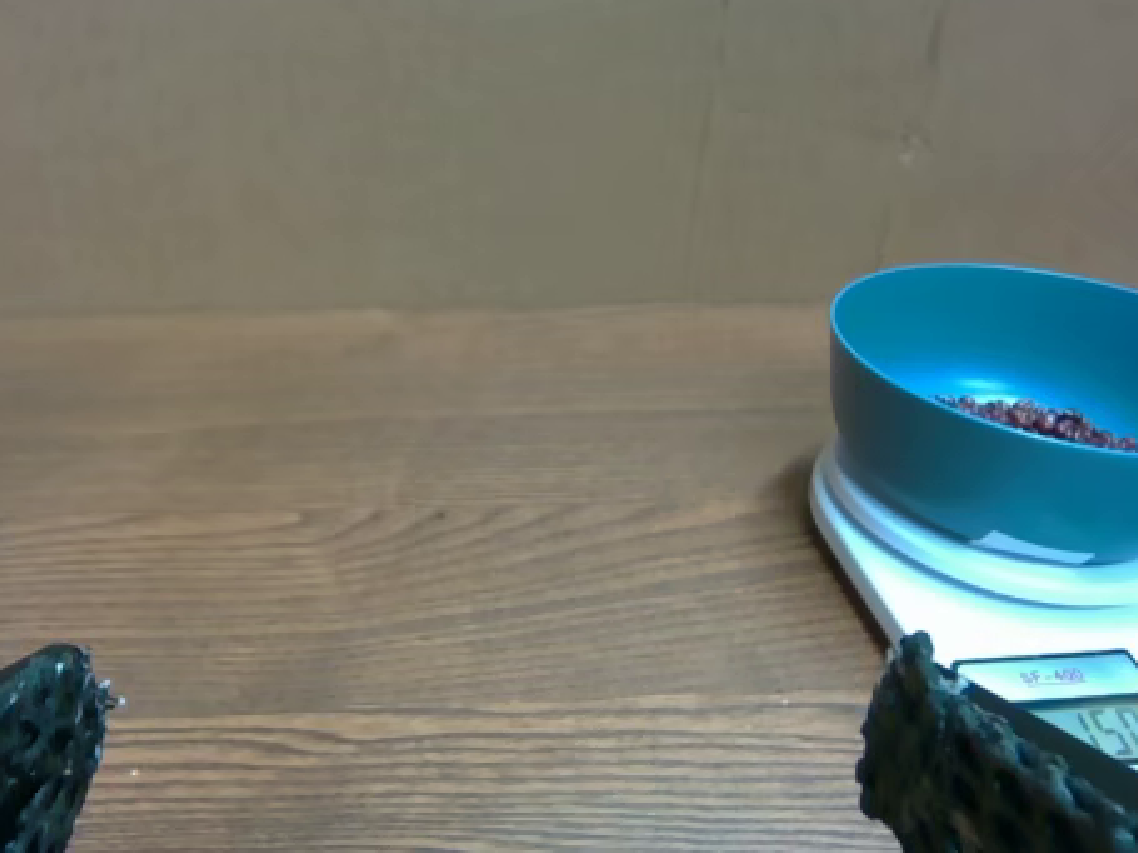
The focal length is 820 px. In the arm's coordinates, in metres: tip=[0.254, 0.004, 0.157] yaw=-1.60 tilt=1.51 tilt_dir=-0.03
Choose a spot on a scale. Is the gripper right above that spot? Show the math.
Scale: pixel (1096, 701)
Spot straight below the gripper: below the picture
Error right in the picture ≈ 0.206 m
Error up in the picture ≈ 0.124 m
Picture right, in the arm's axes = (cos(yaw), sin(yaw)) = (cos(-1.60), sin(-1.60)) = (-0.029, -1.000)
Picture up, in the arm's axes = (-sin(yaw), cos(yaw)) = (1.000, -0.029)
Move = error right × picture right + error up × picture up = 0.206 × (-0.029, -1.000) + 0.124 × (1.000, -0.029) = (0.118, -0.210) m
New position = tip + move = (0.254, 0.004) + (0.118, -0.210) = (0.372, -0.206) m
Length of the move = √(0.118² + (-0.210)²) = 0.241 m
Lined up (within 0.02 m)? 0.241 ≥ 0.02, so no
